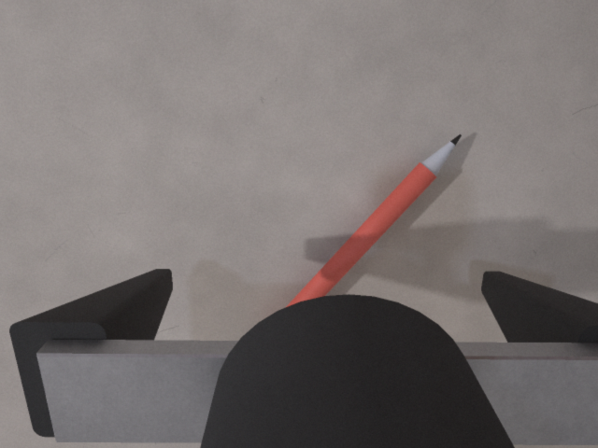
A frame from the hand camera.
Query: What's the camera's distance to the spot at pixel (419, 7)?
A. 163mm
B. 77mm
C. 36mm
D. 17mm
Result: A
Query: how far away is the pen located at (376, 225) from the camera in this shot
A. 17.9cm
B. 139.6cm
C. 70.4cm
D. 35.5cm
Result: A
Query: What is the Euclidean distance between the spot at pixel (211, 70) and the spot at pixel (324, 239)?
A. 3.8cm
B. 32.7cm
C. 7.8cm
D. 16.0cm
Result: C
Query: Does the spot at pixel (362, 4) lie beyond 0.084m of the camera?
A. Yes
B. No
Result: A
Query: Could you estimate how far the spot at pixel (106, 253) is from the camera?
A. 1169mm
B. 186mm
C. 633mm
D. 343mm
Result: B
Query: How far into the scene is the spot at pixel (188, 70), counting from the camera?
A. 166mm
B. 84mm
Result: A
